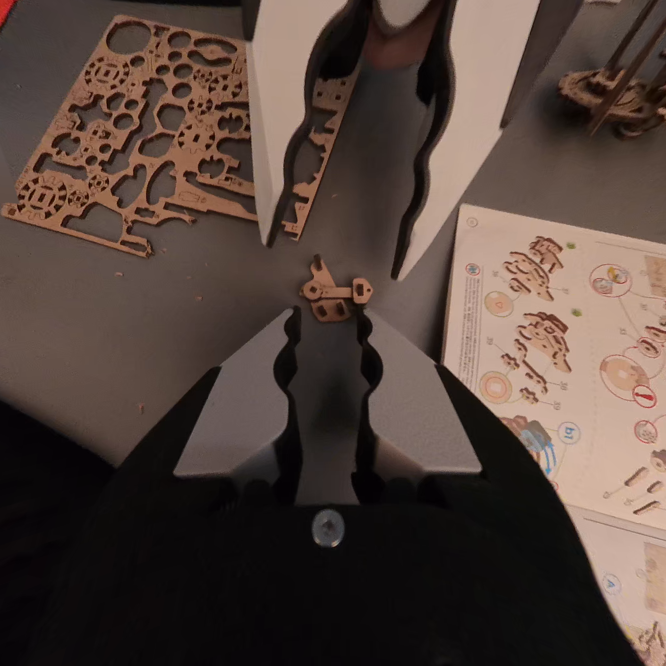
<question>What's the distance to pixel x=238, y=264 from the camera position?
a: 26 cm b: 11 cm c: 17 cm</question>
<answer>c: 17 cm</answer>
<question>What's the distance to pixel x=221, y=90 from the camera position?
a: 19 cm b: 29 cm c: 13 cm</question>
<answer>a: 19 cm</answer>
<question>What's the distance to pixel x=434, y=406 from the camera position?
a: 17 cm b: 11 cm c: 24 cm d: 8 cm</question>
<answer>d: 8 cm</answer>
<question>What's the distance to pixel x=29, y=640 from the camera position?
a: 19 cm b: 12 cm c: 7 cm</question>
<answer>b: 12 cm</answer>
